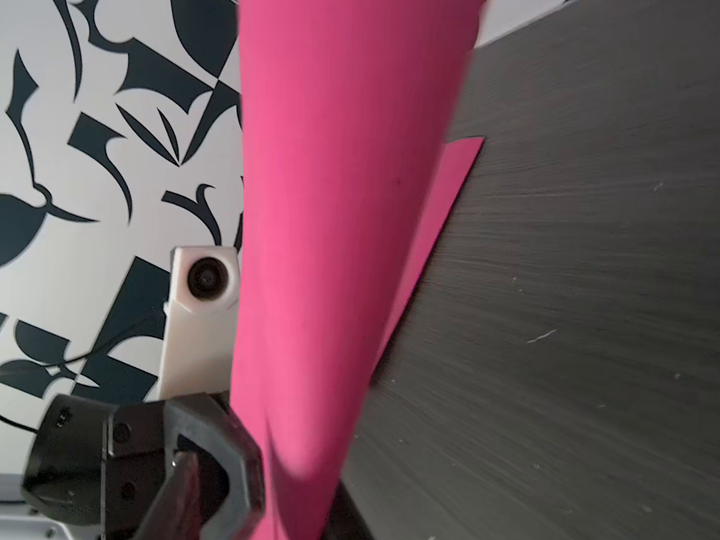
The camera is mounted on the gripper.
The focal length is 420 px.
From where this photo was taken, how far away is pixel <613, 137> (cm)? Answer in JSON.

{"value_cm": 38.6}

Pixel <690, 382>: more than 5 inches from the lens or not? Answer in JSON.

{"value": true}

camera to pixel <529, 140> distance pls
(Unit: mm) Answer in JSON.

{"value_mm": 459}

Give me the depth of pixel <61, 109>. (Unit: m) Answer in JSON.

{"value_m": 0.552}

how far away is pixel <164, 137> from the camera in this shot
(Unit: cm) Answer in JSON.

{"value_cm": 63.7}

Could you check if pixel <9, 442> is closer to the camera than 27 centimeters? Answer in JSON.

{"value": false}

